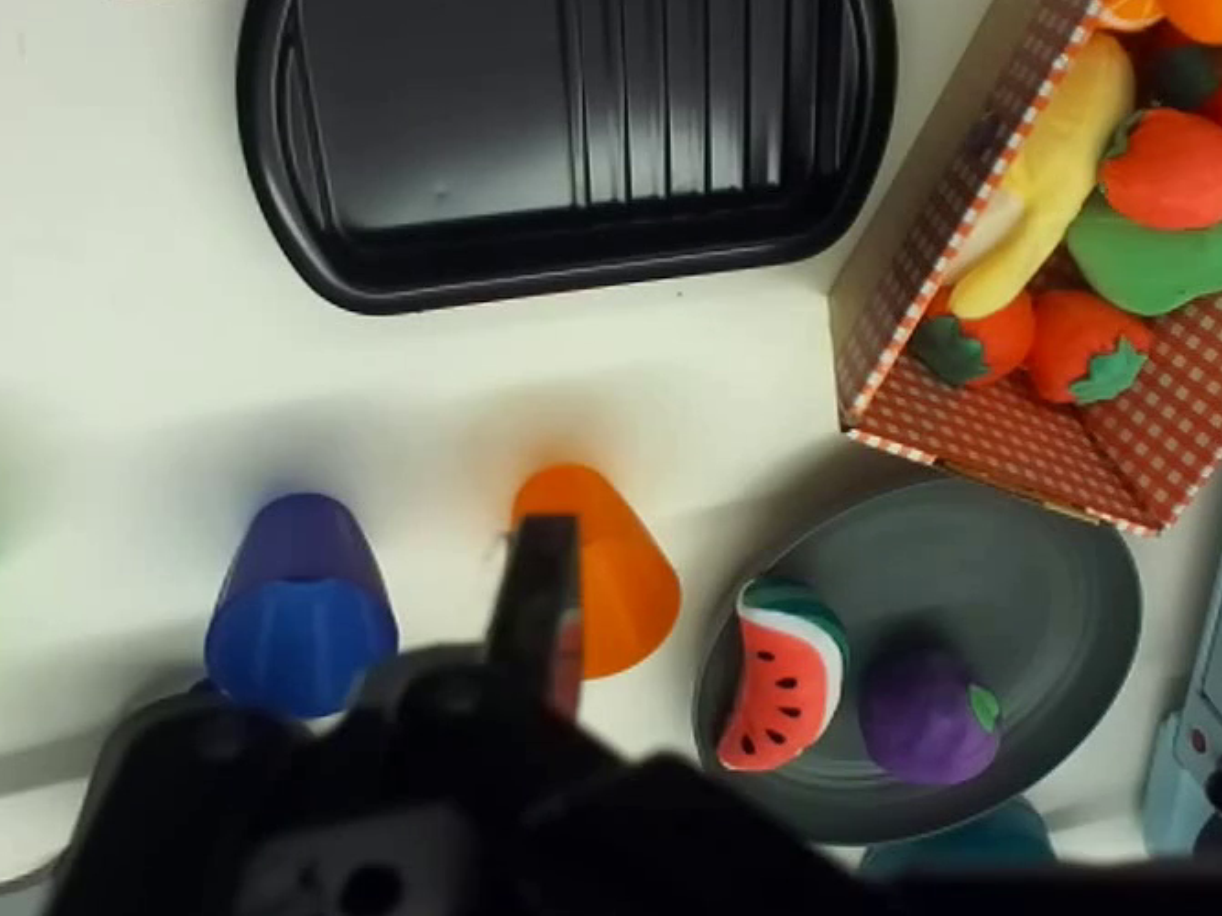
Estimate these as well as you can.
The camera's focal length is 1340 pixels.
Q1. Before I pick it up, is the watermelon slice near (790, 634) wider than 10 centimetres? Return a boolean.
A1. False

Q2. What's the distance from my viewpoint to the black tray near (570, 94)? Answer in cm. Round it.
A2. Looks like 55 centimetres.

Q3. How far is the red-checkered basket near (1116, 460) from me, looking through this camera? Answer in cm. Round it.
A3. It's about 63 centimetres away.

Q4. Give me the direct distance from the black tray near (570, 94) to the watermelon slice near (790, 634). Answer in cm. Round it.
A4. 27 centimetres

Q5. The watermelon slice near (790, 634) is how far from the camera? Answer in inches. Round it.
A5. The camera is 25 inches from the watermelon slice near (790, 634).

